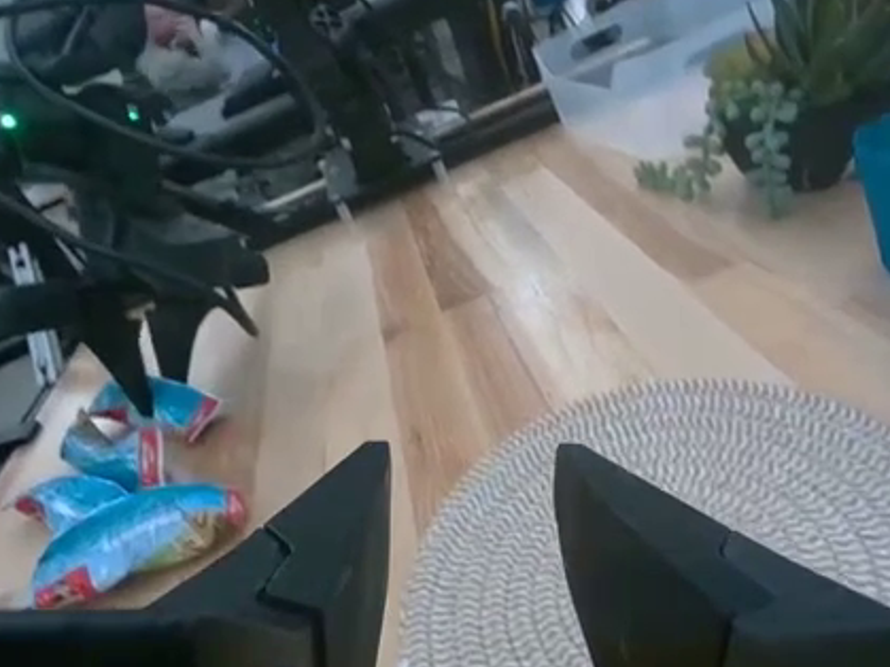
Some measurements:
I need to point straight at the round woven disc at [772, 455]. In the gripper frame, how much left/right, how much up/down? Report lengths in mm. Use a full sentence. The alignment correction needed for the round woven disc at [772, 455] in gripper coordinates is 123 mm right and 69 mm down.
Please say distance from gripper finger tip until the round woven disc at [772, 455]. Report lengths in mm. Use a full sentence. The separation between the fingertips and the round woven disc at [772, 455] measures 191 mm.
